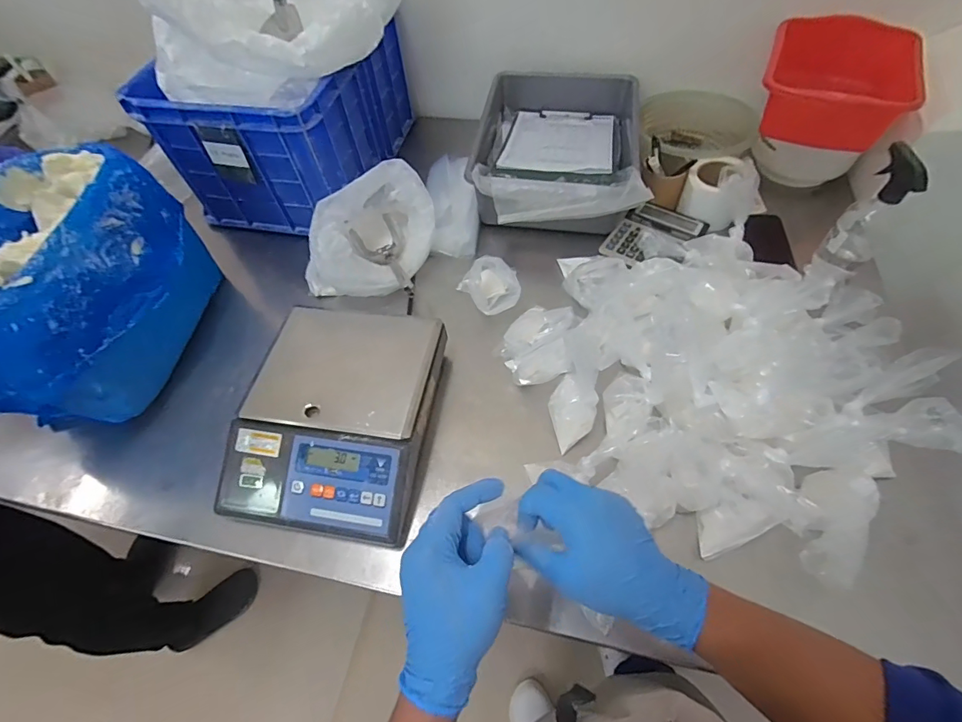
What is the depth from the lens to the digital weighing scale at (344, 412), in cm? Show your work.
Edges: (353, 312), (310, 531)
Real size parallel to the image plane ~ 31.9 cm
Size in the image = sqrt((353 - 310)**2 + (531 - 312)**2) = 223 px
Focal length ~ 450 px
Distance from the camera = focal length * real size / size in the image = 450 * 31.9 / 223 = 64.4 cm
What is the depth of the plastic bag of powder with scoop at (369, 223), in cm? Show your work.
Edges: (381, 162), (380, 296)
Real size parallel to the image plane ~ 23.7 cm
Size in the image = sqrt((381 - 380)**2 + (296 - 162)**2) = 134 px
Distance from the camera = focal length * real size / size in the image = 450 * 23.7 / 134 = 79.6 cm
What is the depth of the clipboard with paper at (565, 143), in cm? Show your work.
Edges: (504, 143), (620, 151)
Real size parallel to the image plane ~ 23.6 cm
Size in the image = sqrt((620 - 504)**2 + (151 - 143)**2) = 116 px
Distance from the camera = focal length * real size / size in the image = 450 * 23.6 / 116 = 91.6 cm
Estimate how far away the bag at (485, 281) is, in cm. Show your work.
Edges: (474, 261), (517, 303)
Real size parallel to the image plane ~ 10.2 cm
Size in the image = sqrt((517 - 474)**2 + (303 - 261)**2) = 60 px
Distance from the camera = focal length * real size / size in the image = 450 * 10.2 / 60 = 76.5 cm
